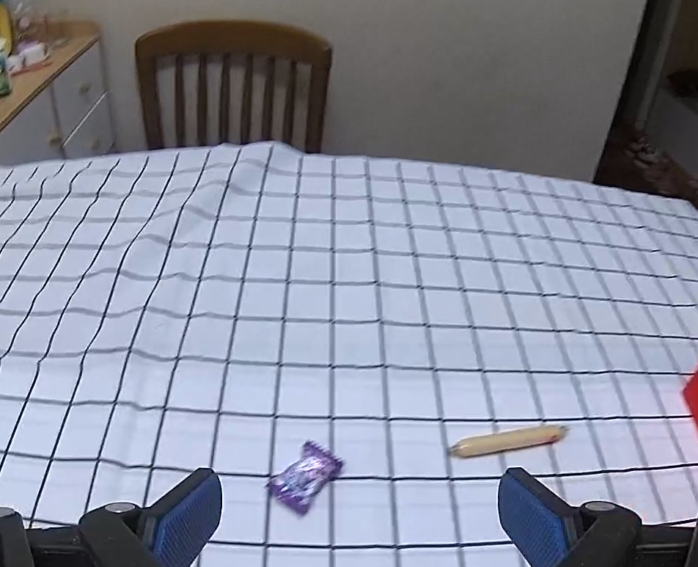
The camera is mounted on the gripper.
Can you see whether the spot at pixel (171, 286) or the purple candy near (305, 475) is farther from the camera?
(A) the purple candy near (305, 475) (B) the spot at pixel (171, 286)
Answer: (B) the spot at pixel (171, 286)
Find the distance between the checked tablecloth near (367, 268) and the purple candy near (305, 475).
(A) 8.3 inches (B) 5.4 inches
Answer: (A) 8.3 inches
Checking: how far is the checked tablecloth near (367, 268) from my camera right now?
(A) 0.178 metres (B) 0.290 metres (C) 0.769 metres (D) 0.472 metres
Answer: (D) 0.472 metres
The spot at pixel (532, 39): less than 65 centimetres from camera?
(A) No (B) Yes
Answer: (A) No
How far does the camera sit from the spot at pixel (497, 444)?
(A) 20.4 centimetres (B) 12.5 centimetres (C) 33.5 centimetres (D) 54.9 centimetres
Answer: (C) 33.5 centimetres
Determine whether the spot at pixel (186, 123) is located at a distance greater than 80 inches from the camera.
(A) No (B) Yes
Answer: (A) No
